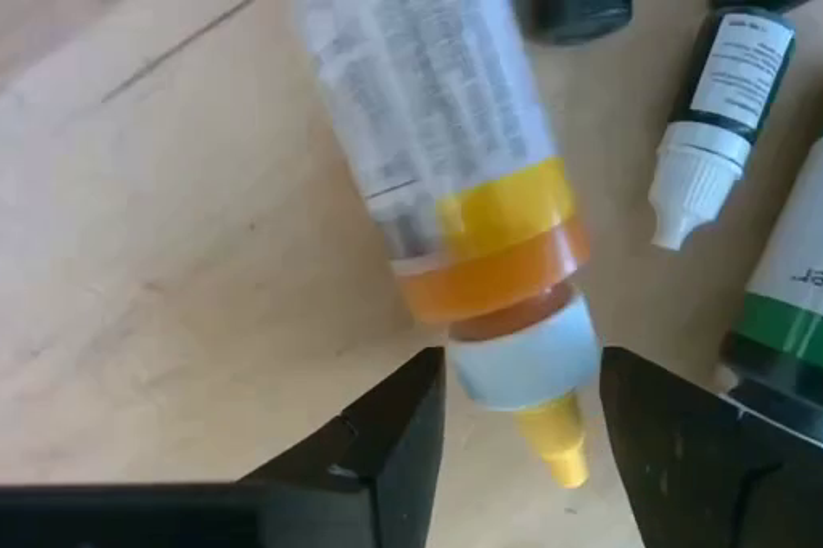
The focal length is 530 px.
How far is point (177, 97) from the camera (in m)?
0.10
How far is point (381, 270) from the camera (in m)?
0.11
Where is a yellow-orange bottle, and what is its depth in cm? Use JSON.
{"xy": [425, 73], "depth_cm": 8.0}
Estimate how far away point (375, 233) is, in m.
0.11
